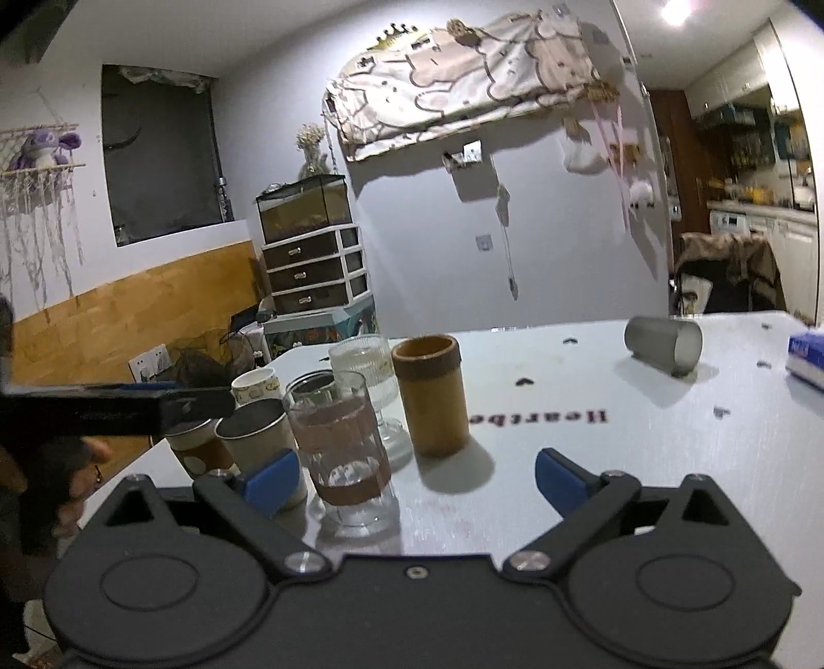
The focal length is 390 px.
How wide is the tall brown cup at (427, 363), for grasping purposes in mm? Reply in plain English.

About 66 mm.

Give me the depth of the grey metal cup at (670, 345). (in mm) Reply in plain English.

The depth is 434 mm.

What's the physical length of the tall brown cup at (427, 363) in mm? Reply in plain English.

134 mm or so.

